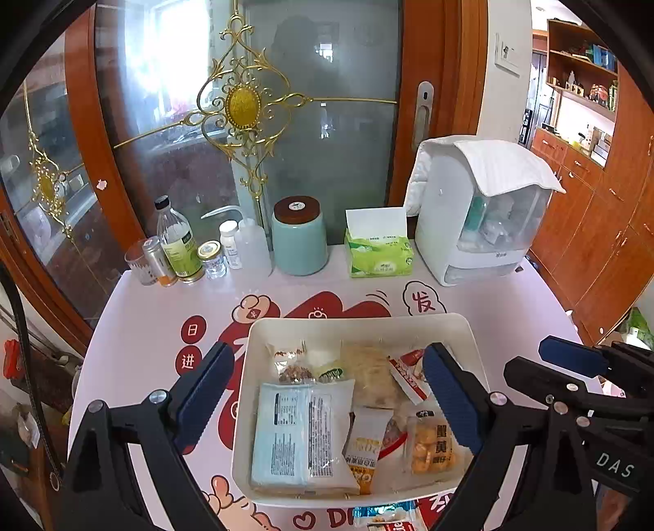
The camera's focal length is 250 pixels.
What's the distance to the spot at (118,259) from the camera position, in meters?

1.149

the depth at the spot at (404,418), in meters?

0.281

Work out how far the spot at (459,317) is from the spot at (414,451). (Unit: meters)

0.203

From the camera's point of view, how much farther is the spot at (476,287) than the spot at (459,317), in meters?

0.154

